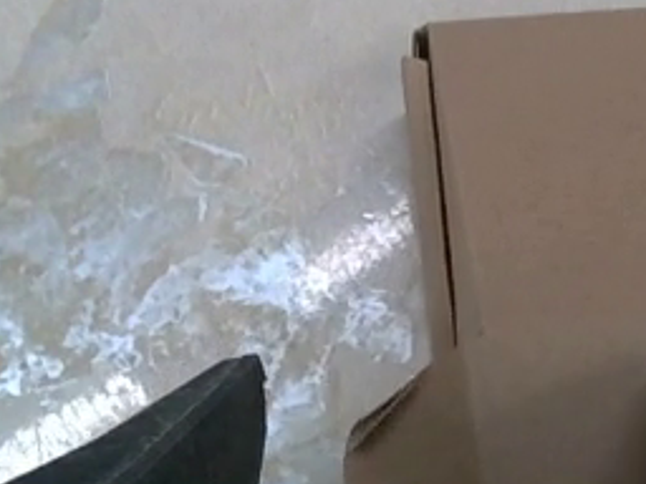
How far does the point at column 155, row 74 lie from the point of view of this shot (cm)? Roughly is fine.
28 centimetres.

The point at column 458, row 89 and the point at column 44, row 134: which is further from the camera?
The point at column 44, row 134.

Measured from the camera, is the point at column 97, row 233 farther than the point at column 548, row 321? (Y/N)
Y.

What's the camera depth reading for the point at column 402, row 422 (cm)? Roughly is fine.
17 centimetres.

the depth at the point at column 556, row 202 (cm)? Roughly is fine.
18 centimetres.

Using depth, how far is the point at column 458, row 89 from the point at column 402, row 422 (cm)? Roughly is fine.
8 centimetres.

